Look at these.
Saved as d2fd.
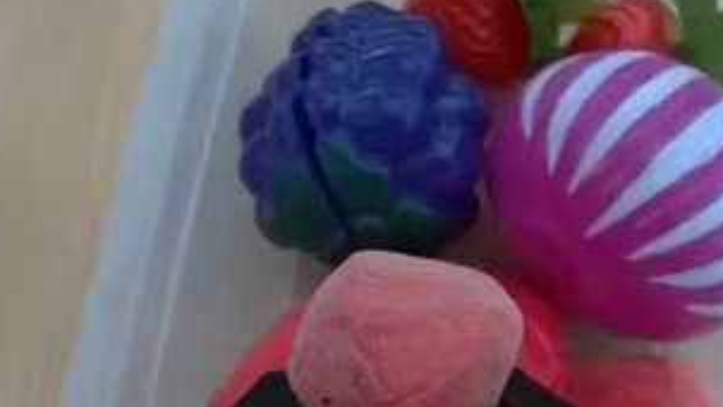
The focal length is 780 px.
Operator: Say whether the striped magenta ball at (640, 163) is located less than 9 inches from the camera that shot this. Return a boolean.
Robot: true
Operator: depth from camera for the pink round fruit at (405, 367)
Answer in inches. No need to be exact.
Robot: approximately 4 inches
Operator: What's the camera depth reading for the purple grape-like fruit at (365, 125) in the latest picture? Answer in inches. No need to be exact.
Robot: approximately 5 inches
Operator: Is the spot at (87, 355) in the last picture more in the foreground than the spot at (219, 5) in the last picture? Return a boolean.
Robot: true
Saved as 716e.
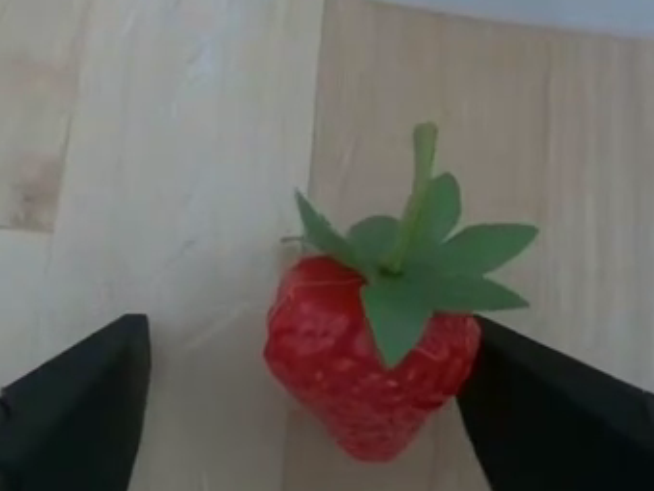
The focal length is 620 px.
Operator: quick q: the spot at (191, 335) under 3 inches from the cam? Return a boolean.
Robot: false
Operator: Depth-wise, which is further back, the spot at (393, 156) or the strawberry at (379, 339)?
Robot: the spot at (393, 156)
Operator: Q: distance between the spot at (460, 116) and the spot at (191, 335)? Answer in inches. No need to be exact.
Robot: approximately 3 inches
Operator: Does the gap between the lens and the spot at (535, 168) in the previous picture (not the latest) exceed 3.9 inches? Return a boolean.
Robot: true
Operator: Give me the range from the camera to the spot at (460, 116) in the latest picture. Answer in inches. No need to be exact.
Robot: approximately 5 inches
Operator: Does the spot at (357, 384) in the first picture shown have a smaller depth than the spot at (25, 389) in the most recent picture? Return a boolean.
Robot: false
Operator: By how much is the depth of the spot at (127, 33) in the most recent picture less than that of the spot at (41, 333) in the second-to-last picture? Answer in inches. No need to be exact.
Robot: 2 inches
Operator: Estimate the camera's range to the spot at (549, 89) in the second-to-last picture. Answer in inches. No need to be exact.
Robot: approximately 5 inches
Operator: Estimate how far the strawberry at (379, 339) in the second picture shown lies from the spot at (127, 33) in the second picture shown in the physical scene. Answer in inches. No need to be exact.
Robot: approximately 3 inches
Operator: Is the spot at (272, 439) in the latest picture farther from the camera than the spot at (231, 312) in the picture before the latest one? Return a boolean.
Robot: false
